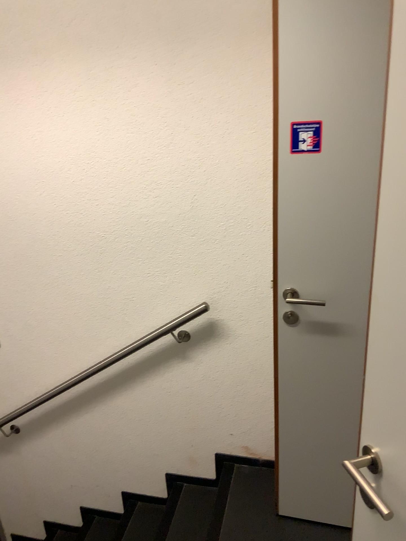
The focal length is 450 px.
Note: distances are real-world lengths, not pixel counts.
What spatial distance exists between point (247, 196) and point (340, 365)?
0.70 meters

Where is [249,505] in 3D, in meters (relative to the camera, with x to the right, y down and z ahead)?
(0.20, 1.04, 1.94)

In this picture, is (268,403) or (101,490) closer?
(268,403)

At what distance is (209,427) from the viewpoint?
2.13 meters

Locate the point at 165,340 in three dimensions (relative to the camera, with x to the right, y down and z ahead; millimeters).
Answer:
(-166, 338, 2010)

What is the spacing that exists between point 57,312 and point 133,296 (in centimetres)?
41

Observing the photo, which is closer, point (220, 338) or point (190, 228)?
point (190, 228)

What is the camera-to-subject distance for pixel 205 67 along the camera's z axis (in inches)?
62.2

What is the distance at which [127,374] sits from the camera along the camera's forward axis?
214 centimetres

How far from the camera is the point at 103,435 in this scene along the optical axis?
231 centimetres

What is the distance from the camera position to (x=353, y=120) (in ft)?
4.20

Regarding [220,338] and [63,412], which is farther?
[63,412]

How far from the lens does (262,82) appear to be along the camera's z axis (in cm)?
153

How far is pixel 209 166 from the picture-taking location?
1.71 metres

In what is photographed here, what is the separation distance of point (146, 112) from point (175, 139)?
5.9 inches

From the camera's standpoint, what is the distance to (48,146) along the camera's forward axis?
5.97 ft

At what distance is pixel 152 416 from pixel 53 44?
1.68 m

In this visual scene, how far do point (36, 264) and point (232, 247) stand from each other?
91cm

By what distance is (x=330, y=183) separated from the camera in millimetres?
1356

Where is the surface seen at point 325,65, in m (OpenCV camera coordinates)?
(0.34, -0.55, 1.25)

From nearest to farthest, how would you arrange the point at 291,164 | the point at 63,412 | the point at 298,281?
1. the point at 291,164
2. the point at 298,281
3. the point at 63,412

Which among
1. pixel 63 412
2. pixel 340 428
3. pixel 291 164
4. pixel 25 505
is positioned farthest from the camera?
pixel 25 505

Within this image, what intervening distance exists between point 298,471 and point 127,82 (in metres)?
1.63
